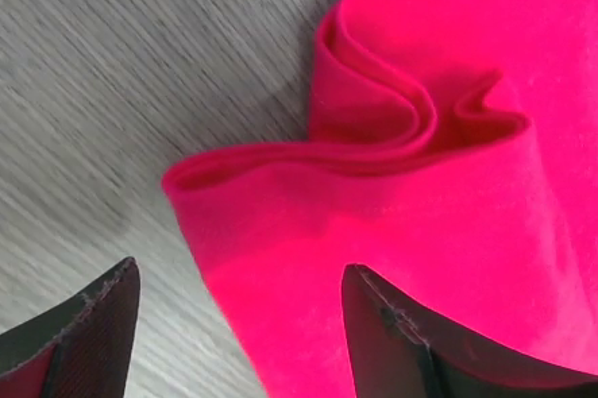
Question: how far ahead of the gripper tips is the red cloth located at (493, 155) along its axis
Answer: About 38 mm, forward only.

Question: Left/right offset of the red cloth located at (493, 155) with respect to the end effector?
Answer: 78 mm right or so.

